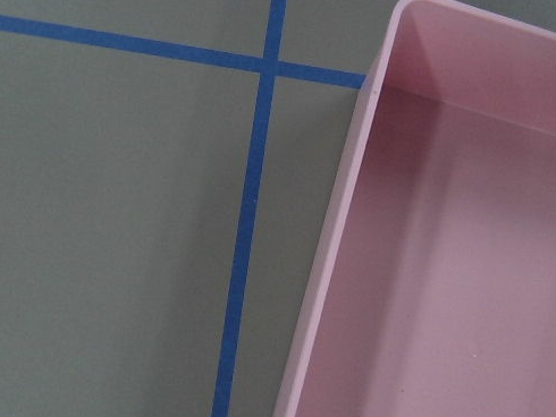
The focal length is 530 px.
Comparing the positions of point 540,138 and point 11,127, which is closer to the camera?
point 11,127

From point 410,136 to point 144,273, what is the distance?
193 mm

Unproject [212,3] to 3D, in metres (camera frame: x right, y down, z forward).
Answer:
(-0.043, -0.135, 0.346)

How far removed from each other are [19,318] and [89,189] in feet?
0.294

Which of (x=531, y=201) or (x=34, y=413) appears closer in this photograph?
(x=34, y=413)

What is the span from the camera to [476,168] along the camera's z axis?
1.148 feet

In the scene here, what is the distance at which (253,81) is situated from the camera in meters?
0.345

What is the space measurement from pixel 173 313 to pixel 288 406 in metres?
0.120

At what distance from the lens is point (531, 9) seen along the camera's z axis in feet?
1.189

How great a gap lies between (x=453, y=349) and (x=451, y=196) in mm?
98

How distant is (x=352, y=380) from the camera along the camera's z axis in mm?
333

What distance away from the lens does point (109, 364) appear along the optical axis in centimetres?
32.5

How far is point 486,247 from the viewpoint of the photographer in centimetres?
34.6

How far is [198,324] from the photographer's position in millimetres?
331

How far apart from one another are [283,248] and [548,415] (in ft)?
0.661

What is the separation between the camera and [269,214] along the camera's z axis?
33.9cm

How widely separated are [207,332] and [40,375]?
104 mm

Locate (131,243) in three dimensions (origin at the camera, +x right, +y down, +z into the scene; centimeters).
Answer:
(-9.3, 2.2, 33.1)

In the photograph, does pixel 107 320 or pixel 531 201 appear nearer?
pixel 107 320

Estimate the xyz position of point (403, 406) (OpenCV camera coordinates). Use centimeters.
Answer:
(7.9, 12.5, 33.4)

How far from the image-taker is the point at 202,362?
0.329 metres
